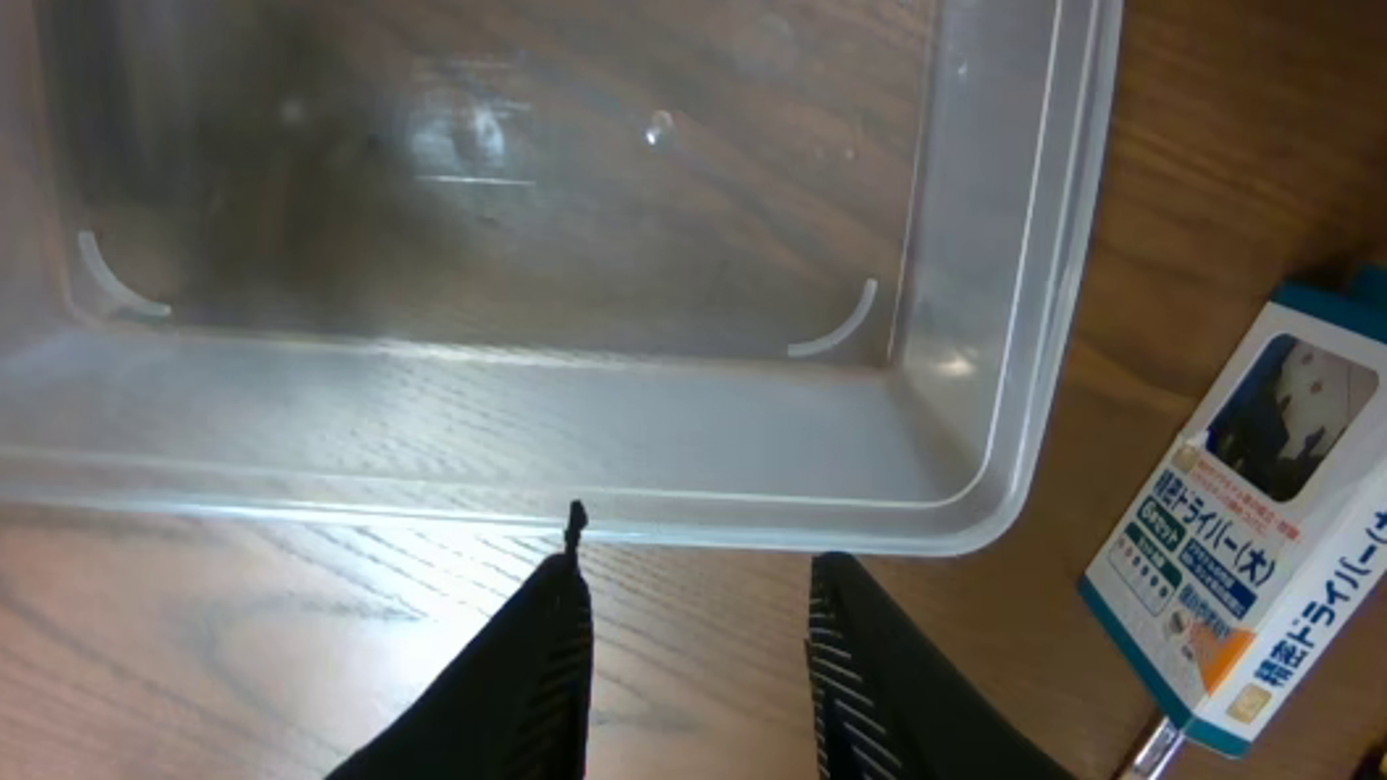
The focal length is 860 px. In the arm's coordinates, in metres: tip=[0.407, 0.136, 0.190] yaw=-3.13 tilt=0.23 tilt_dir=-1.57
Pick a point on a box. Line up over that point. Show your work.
Box: pixel (1377, 376)
Where the gripper would land: (698, 294)
Offset right in the picture ≈ 0.188 m
Offset up in the picture ≈ -0.011 m
Picture right, in the arm's axes = (cos(yaw), sin(yaw)) = (cos(-3.13), sin(-3.13)) = (-1.000, -0.012)
Picture up, in the arm's axes = (-sin(yaw), cos(yaw)) = (0.012, -1.000)
Move = offset right · picture right + offset up · picture up = 0.188 · (-1.000, -0.012) + (-0.011) · (0.012, -1.000) = (-0.188, 0.009) m
New position = tip + move = (0.407, 0.136) + (-0.188, 0.009) = (0.219, 0.145) m
Length of the move = √((-0.188)² + 0.009²) = 0.188 m
Lined up already (within 0.02 m)? 0.188 ≥ 0.02, so no
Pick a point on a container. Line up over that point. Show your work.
Container: pixel (474, 182)
Where the gripper would land: (698, 294)
Offset right in the picture ≈ -0.076 m
Offset up in the picture ≈ 0.037 m
Picture right, in the arm's axes = (cos(yaw), sin(yaw)) = (cos(-3.13), sin(-3.13)) = (-1.000, -0.012)
Picture up, in the arm's axes = (-sin(yaw), cos(yaw)) = (0.012, -1.000)
Move = offset right · picture right + offset up · picture up = -0.076 · (-1.000, -0.012) + 0.037 · (0.012, -1.000) = (0.076, -0.036) m
New position = tip + move = (0.407, 0.136) + (0.076, -0.036) = (0.483, 0.100) m
Length of the move = √(0.076² + (-0.036)²) = 0.084 m
Lined up already (within 0.02 m)? 0.084 ≥ 0.02, so no
